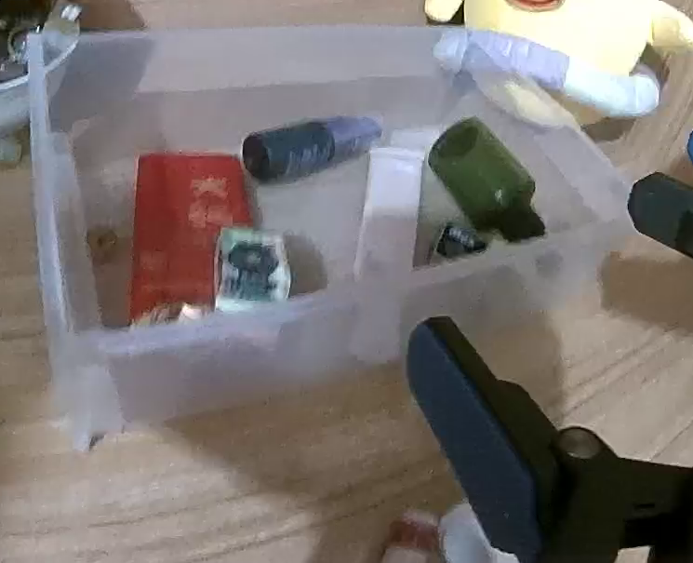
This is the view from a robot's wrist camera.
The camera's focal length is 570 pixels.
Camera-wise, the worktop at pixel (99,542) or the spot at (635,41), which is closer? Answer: Of the spot at (635,41) and the worktop at pixel (99,542), the one nearer the lens is the worktop at pixel (99,542).
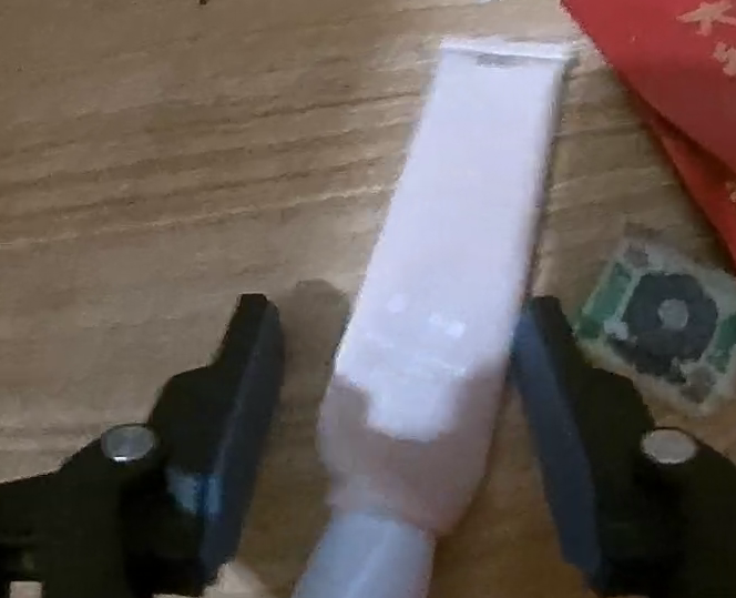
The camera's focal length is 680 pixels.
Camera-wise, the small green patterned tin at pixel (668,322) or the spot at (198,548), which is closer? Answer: Of the spot at (198,548) and the small green patterned tin at pixel (668,322), the one nearer the lens is the spot at (198,548).
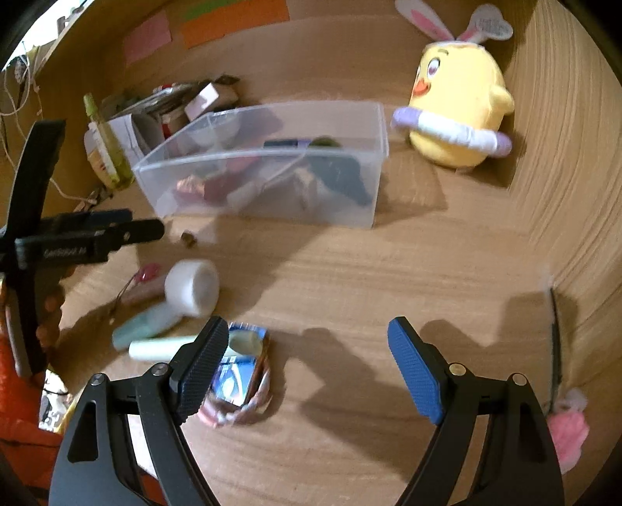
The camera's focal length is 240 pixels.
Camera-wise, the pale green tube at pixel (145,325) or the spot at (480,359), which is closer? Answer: Of the spot at (480,359) and the pale green tube at pixel (145,325), the one nearer the lens is the spot at (480,359).
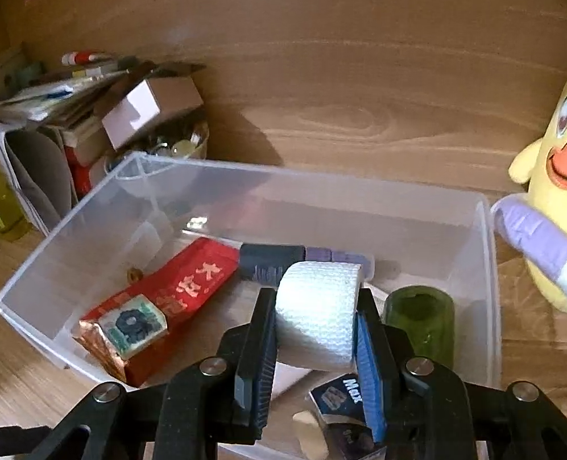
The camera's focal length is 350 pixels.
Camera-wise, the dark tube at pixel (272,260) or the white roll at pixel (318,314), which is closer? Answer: Of the white roll at pixel (318,314) and the dark tube at pixel (272,260), the one nearer the lens is the white roll.
